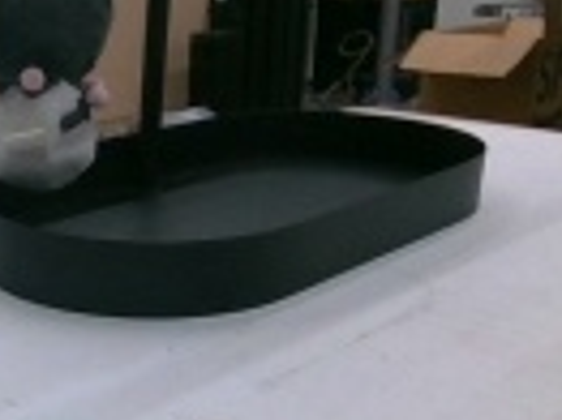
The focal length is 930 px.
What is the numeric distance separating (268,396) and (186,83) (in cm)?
314.8

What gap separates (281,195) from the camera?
51.0 cm

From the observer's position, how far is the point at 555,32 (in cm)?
251.8

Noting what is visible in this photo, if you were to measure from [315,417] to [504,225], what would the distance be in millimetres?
231

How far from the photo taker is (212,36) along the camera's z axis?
3.391m

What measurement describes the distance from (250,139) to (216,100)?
112.07 inches

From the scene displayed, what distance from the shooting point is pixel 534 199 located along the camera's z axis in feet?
1.740

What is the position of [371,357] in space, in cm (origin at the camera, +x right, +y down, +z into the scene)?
(2.8, 4.9, 31.9)

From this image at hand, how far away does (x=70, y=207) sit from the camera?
1.476 ft

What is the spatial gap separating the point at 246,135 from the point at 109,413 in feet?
1.068

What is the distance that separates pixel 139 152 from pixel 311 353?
205 millimetres

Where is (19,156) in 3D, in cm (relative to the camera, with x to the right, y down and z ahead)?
(-11.0, -2.4, 38.5)

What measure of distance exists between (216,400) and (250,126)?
0.314 m

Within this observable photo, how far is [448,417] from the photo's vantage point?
0.284 m

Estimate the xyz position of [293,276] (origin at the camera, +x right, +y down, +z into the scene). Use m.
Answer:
(0.004, 0.026, 0.366)

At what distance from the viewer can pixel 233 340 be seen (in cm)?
32.5

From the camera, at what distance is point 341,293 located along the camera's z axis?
375mm

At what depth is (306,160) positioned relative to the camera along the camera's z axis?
1.918ft

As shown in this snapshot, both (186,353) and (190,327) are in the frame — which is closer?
(186,353)
